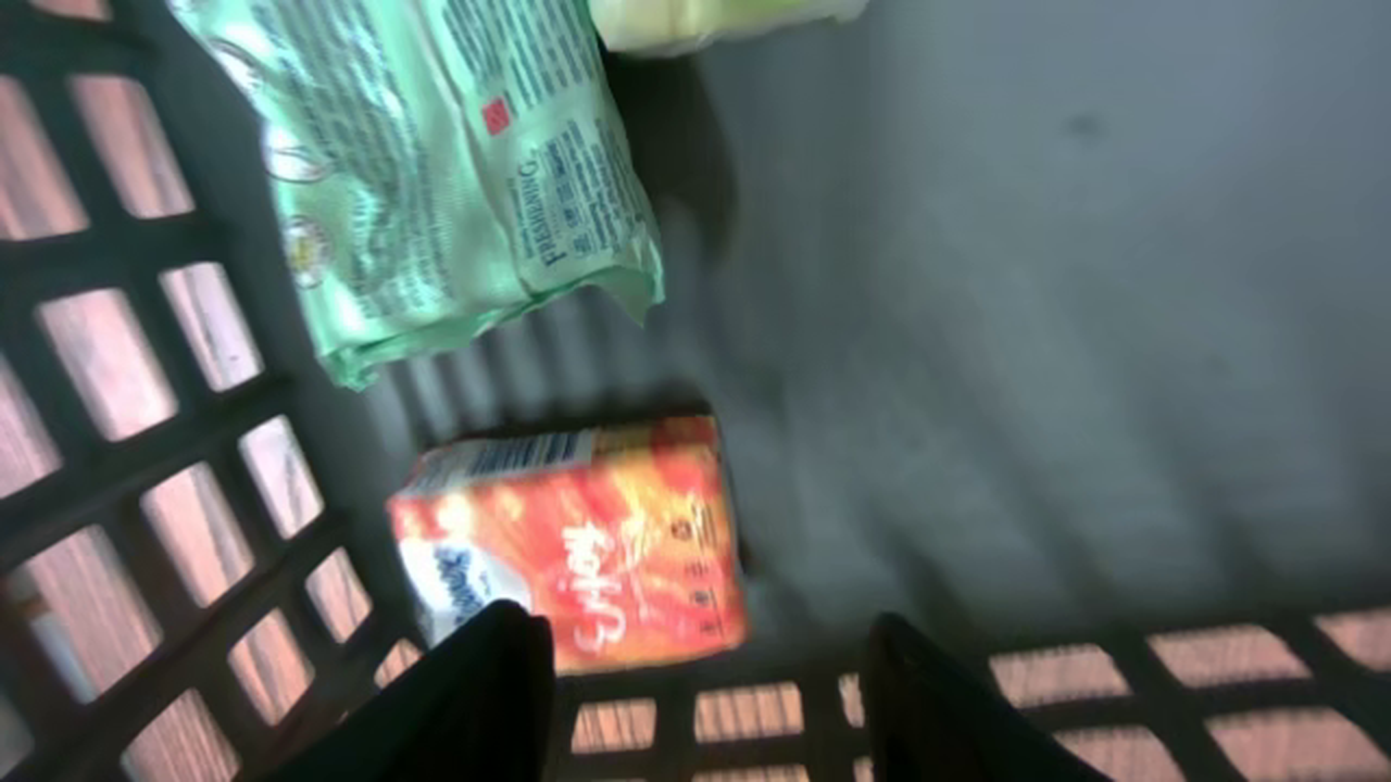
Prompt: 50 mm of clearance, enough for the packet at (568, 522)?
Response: no

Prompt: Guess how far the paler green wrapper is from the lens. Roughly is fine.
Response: Its depth is about 126 mm.

